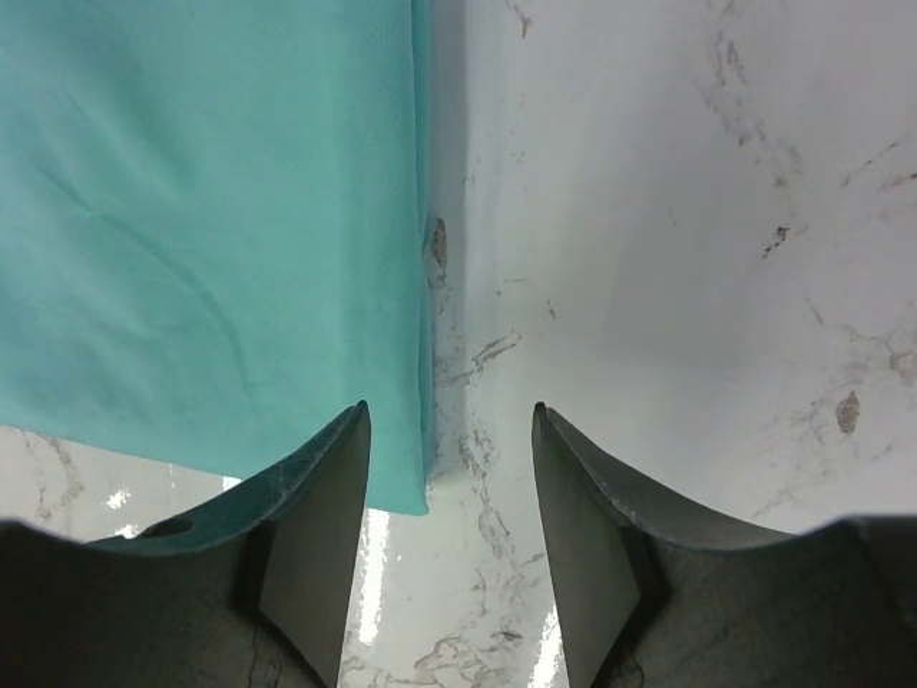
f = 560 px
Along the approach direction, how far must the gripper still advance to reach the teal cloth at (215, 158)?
To be level with the teal cloth, the gripper must still advance 0.075 m.
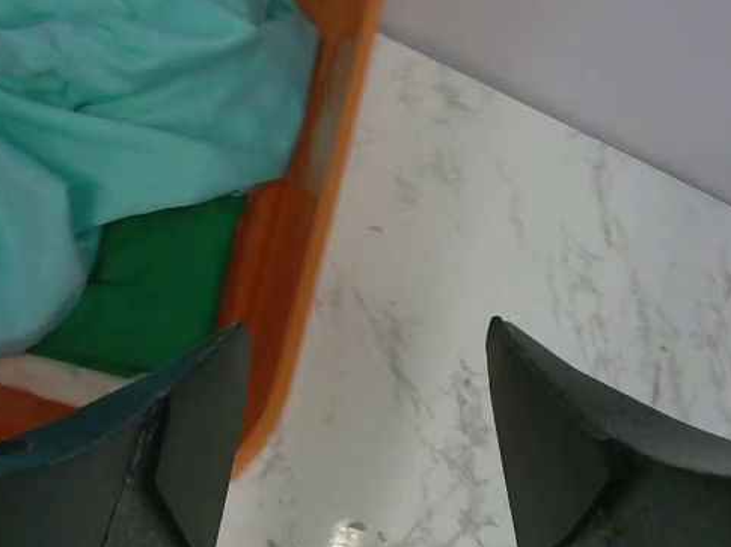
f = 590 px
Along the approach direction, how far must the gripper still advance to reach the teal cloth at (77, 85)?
To be level with the teal cloth, the gripper must still advance 0.201 m.
